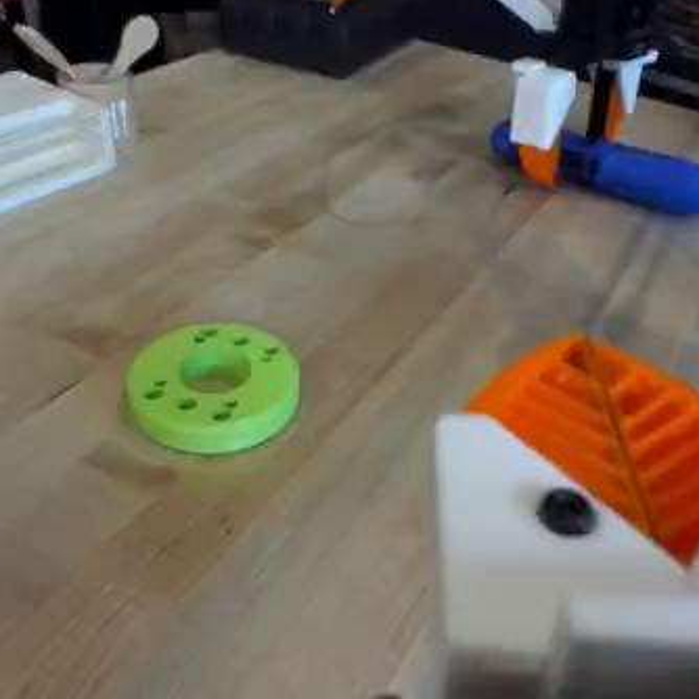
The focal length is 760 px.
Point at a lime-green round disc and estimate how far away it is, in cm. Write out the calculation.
Location: (214, 377)
Edge pixels: (126, 389), (298, 389)
Span in pixels = 298 - 126 = 172 px
Physical span ~ 8.7 cm
Depth = focal length * physical span / span in pixels = 760 * 8.7 / 172 = 38.4 cm
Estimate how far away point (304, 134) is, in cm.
71.7
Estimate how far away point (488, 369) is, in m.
0.458
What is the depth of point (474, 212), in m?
0.622
